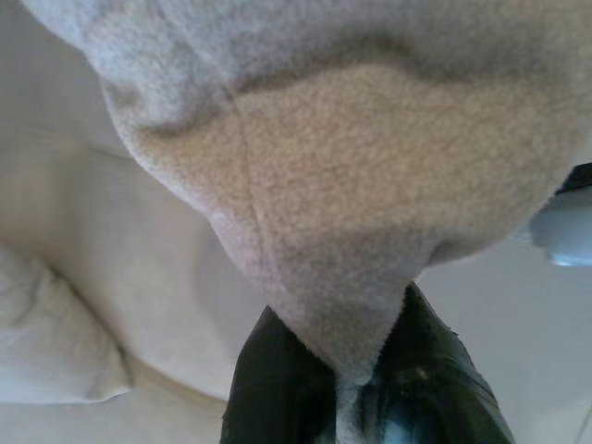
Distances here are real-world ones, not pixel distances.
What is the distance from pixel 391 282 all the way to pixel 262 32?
4.0 cm

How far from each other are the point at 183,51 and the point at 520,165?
0.053 meters

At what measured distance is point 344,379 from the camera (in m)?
0.062

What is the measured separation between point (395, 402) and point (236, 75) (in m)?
0.057

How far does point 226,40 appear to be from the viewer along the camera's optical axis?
54 mm

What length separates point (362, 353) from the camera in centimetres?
6.0

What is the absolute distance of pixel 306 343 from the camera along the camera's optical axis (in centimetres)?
6.0

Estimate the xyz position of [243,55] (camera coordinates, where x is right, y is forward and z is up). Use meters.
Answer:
(-0.008, 0.056, 0.025)

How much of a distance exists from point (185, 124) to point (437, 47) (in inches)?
1.58

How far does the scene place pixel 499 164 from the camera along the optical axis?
55mm

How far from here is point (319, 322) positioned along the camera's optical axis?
5.8 centimetres

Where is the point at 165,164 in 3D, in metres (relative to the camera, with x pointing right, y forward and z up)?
(-0.022, 0.062, 0.010)

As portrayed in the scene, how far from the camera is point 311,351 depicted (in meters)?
0.061

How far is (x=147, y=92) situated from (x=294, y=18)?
2.6 centimetres

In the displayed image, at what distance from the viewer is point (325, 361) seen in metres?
0.061

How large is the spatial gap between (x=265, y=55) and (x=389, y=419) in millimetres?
60

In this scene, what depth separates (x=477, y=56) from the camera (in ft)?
0.180

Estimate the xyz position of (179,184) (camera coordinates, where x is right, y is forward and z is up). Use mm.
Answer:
(-20, 62, 6)
